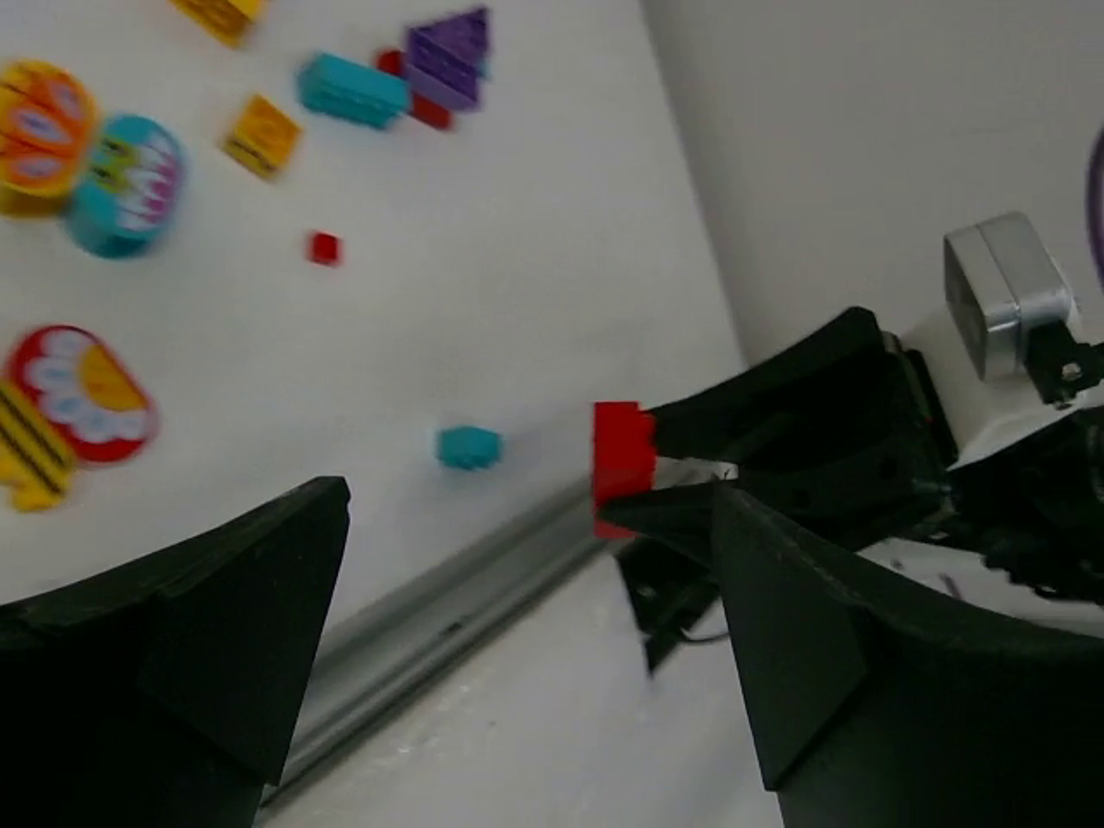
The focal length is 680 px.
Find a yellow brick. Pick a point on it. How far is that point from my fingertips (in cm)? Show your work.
Where the fingertips would meet: pixel (524, 496), depth ≈ 14.9 cm
Yellow brick: pixel (263, 138), depth ≈ 37.2 cm
Ahead = object depth - fingertip depth = 37.2 - 14.9 = 22.3 cm
Right of the fingertips ≈ -15.4 cm
Down from the fingertips ≈ -17.2 cm
Distance = √(ahead² + right² + down²) = √(22.3² + (-15.4)² + (-17.2)²) = 32.1 cm
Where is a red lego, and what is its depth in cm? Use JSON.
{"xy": [623, 470], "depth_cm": 27.5}
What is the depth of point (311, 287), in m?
0.403
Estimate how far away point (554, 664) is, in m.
0.495
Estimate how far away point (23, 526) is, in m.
0.284
